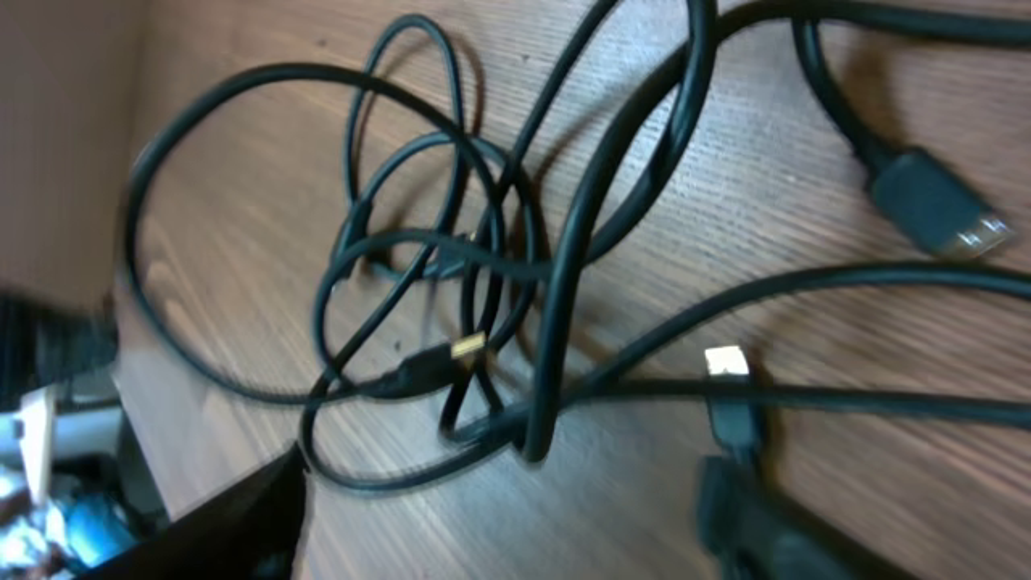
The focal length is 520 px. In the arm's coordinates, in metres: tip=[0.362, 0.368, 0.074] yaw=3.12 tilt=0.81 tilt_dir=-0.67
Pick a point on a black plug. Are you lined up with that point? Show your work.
Black plug: pixel (936, 208)
Going straight down, the gripper lands at: (689, 409)
Gap right in the image: about 0.061 m
Gap up in the image: about 0.054 m
Image right, in the arm's axes = (cos(yaw), sin(yaw)) = (cos(3.12), sin(3.12)) = (-1.000, 0.022)
Image up, in the arm's axes = (-sin(yaw), cos(yaw)) = (-0.022, -1.000)
Move = gap right * image right + gap up * image up = 0.061 * (-1.000, 0.022) + 0.054 * (-0.022, -1.000) = (-0.062, -0.053) m
Goal = tip + move = (0.362, 0.368) + (-0.062, -0.053) = (0.300, 0.315) m
Length of the move = sqrt((-0.062)^2 + (-0.053)^2) = 0.082 m
Lined up (within 0.02 m)? 0.082 >= 0.02, so no
